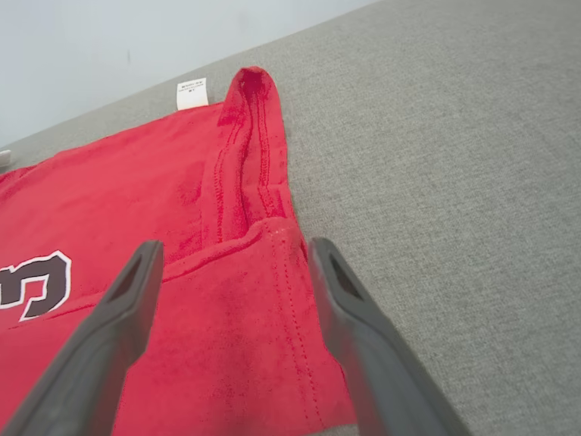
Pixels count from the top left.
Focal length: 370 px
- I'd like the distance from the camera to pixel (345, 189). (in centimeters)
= 21.0
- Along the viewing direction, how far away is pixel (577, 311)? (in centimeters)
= 14.6
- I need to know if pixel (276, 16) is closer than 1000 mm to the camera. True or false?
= true
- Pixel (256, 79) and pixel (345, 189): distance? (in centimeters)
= 12.6
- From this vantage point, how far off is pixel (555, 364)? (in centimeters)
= 13.8
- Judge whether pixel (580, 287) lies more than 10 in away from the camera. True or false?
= false
